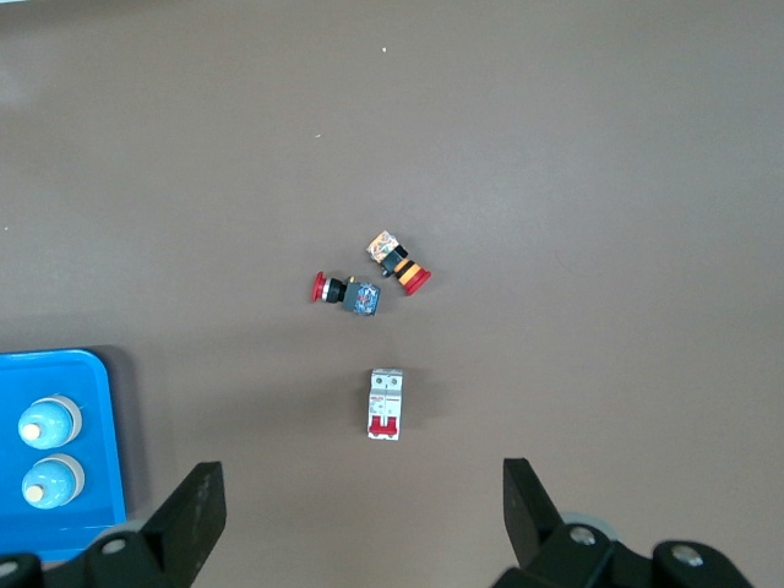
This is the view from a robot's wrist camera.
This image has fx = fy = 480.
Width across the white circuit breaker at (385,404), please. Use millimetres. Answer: 35
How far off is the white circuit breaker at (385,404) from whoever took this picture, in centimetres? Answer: 52.8
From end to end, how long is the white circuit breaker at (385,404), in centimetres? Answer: 7.9
